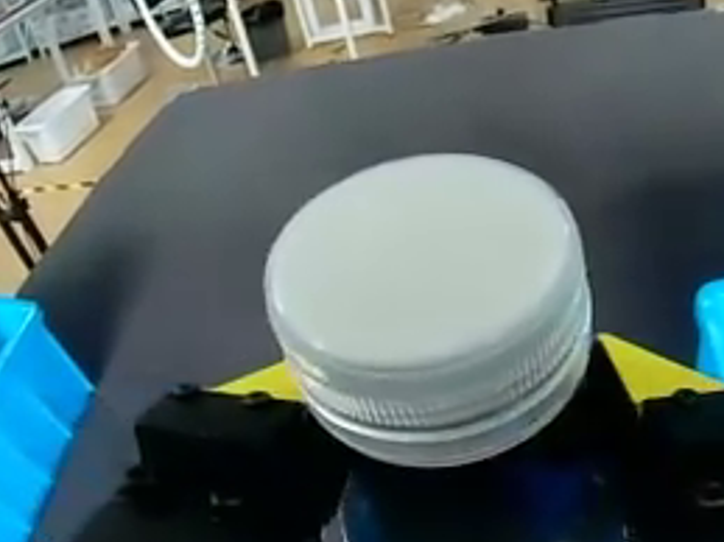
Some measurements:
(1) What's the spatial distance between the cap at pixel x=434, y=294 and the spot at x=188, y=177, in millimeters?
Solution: 494
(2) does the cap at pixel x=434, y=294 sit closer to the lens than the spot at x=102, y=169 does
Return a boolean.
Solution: True
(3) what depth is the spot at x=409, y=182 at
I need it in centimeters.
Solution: 8.2
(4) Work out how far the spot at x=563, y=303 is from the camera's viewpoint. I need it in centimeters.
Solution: 7.0
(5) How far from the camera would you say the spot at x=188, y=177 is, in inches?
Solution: 20.8
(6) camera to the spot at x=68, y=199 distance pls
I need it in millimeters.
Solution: 2314
